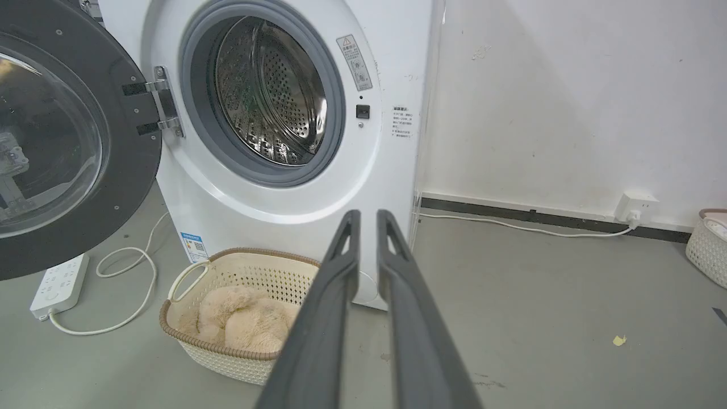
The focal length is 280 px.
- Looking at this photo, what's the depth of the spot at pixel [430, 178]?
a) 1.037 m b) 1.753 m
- a
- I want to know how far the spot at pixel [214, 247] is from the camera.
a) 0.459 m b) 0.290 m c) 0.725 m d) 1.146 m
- c
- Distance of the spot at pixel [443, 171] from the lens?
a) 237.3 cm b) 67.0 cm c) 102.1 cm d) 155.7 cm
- c
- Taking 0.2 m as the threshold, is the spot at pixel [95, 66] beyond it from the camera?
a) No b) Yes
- b
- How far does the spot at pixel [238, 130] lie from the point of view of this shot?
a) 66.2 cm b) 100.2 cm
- a
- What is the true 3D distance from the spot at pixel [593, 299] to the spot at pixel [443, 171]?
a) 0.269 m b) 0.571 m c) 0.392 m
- b
